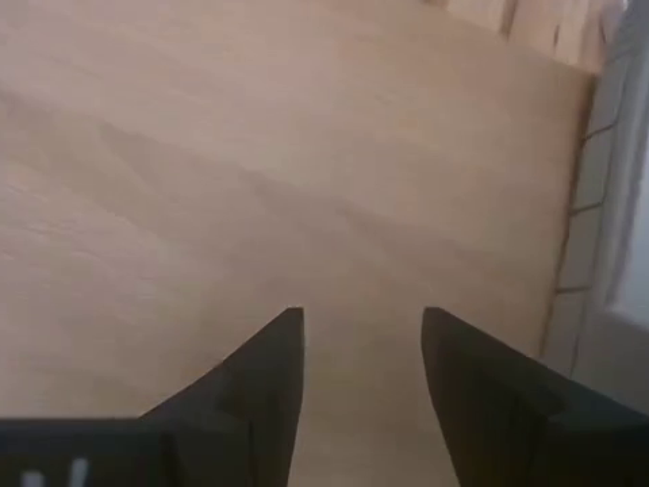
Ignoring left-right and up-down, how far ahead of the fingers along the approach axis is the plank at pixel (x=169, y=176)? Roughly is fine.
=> In the pointing direction, the distance still to close between the jaws and the plank at pixel (x=169, y=176) is 2 centimetres.
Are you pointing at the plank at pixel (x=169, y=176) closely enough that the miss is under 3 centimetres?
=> No.
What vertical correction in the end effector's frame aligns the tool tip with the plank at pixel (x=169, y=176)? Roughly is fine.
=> In gripper coordinates, the vertical correction needed to align with the plank at pixel (x=169, y=176) is 3 centimetres up.
